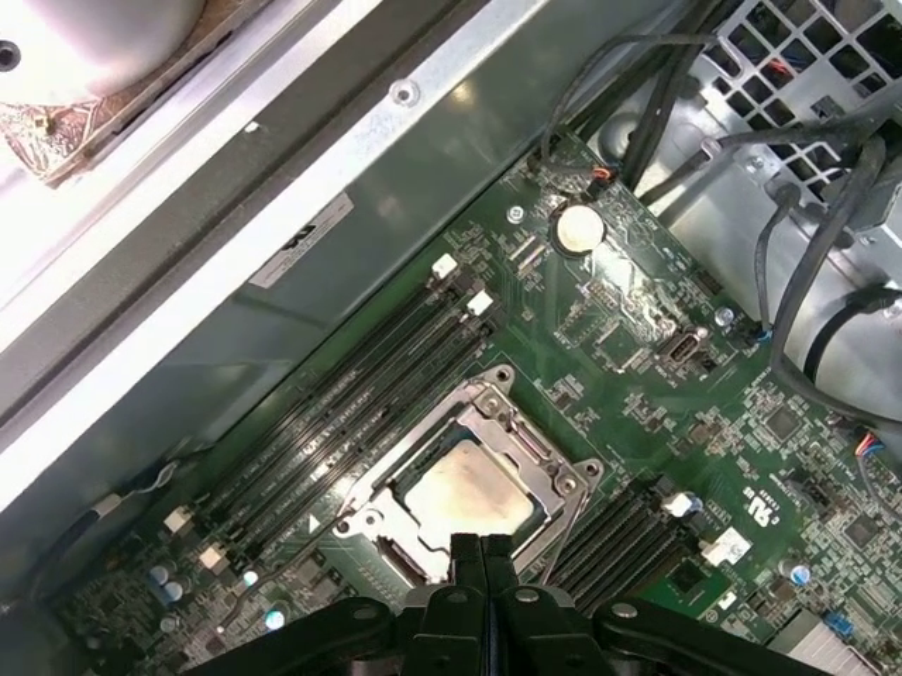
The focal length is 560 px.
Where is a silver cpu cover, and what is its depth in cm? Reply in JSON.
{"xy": [474, 468], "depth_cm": 23.1}
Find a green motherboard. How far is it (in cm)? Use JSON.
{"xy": [637, 376], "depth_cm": 24.1}
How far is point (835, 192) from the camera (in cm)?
23.4
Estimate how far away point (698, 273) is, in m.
0.239
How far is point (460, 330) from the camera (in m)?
0.237
